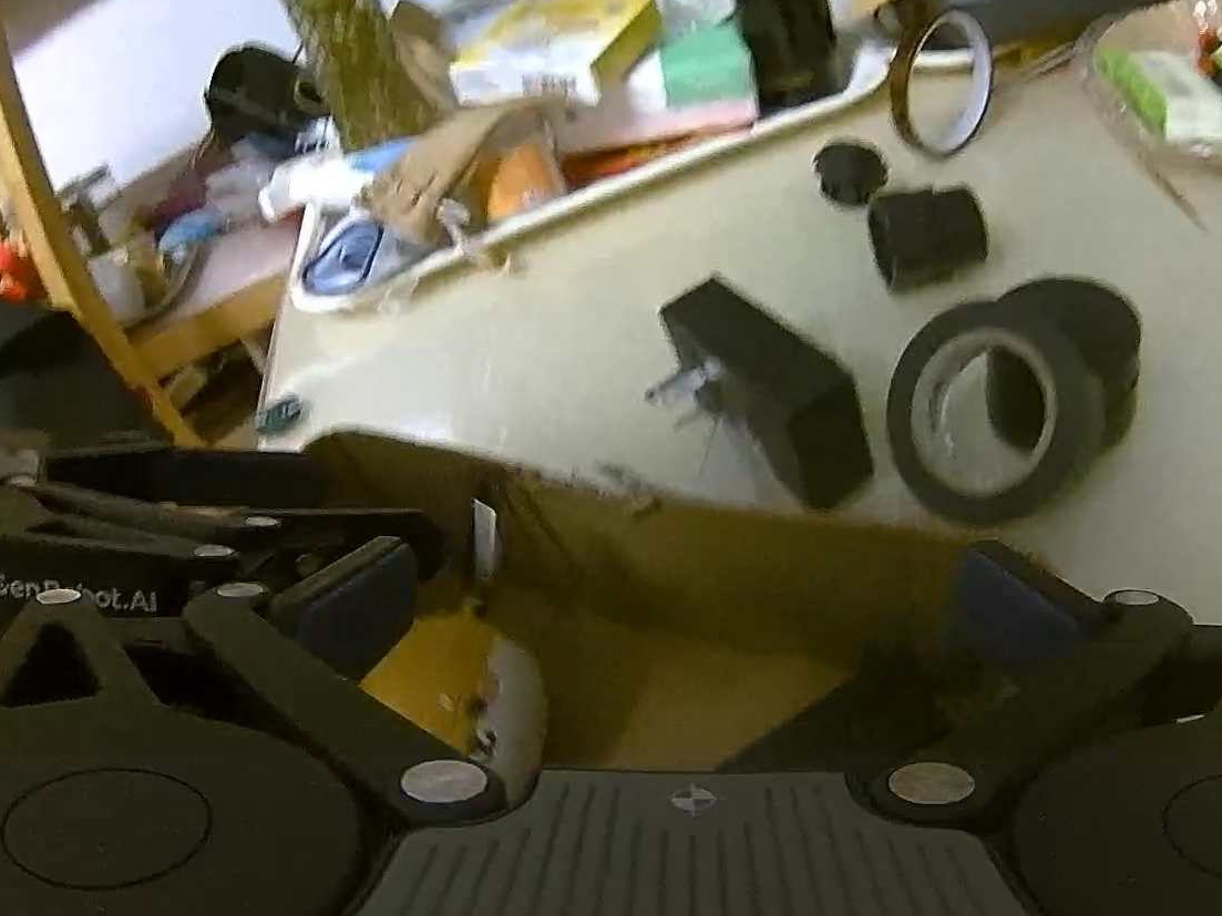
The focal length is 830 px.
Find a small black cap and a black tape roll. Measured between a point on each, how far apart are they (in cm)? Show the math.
Small black cap: pixel (852, 168), depth ≈ 42.1 cm
Black tape roll: pixel (1024, 349), depth ≈ 24.3 cm
Offset across the image ≈ 9.5 cm
Depth offset = 42.1 − 24.3 = 17.8 cm
Total distance = √(offset across the image² + depth offset²) = √(9.5² + 17.8²) = 20.2 cm
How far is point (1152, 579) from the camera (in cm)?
23.1
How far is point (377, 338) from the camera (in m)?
0.465
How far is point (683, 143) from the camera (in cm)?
52.8
